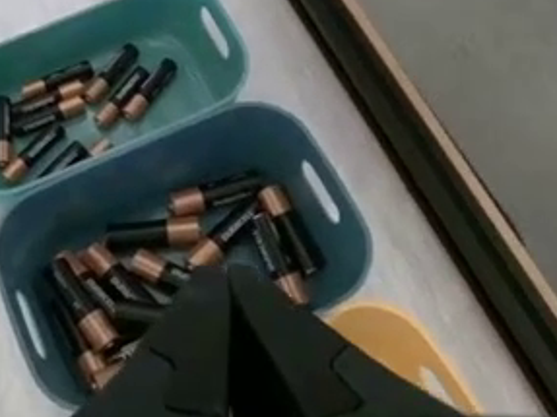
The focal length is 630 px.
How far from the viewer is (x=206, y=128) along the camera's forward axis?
303 mm

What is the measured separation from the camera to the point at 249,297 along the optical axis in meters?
0.09

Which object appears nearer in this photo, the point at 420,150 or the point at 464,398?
the point at 464,398

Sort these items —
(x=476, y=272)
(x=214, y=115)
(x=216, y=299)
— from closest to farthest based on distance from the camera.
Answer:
(x=216, y=299) < (x=214, y=115) < (x=476, y=272)

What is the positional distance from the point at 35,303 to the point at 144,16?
0.18 m

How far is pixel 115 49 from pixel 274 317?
31.6 centimetres

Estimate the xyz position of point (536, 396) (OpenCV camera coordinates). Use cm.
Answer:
(12.0, 8.9, 32.6)

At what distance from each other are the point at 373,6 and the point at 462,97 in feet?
0.97

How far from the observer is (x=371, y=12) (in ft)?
4.89

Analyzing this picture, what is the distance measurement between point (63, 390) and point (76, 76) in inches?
7.33

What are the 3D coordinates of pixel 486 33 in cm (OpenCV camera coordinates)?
(45.5, -39.4, 150.2)

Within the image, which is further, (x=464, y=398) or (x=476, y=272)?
(x=476, y=272)

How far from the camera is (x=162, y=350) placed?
72 mm

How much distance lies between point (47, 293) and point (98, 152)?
87mm

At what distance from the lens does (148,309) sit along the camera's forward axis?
293 millimetres

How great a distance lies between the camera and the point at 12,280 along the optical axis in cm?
26.8

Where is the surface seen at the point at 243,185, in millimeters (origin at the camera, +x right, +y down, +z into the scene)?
(-20, -12, 333)

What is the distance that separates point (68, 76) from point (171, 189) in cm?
9.7

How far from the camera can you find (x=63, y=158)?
1.095ft

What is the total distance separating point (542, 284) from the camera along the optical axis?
0.34 metres

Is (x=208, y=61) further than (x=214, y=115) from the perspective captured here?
Yes

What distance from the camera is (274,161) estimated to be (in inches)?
12.91

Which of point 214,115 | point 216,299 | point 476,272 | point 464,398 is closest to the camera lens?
point 216,299
